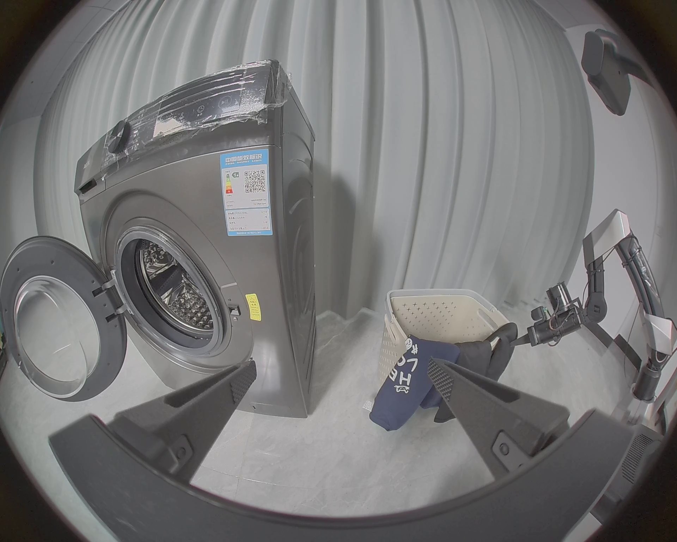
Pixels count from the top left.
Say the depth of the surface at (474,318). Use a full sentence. From the lens, the surface at (474,318) is about 0.588 meters away.
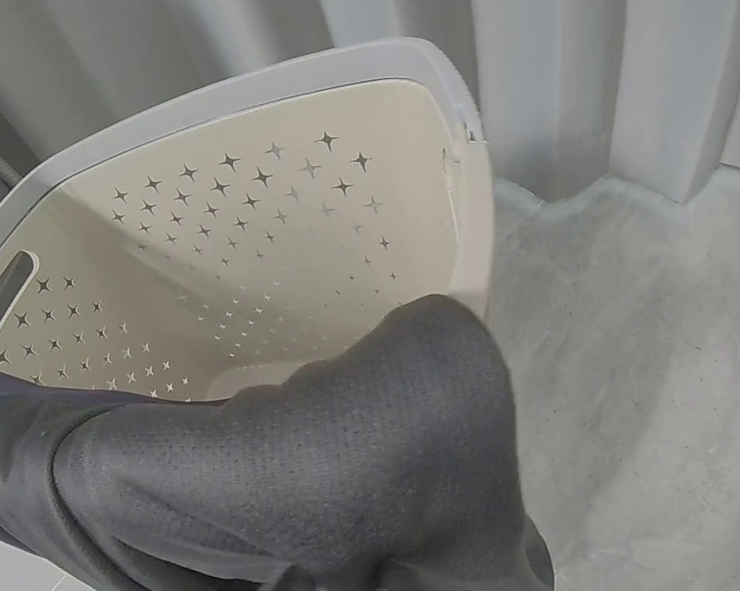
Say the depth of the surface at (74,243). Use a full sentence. From the lens, the surface at (74,243) is about 0.339 meters away.
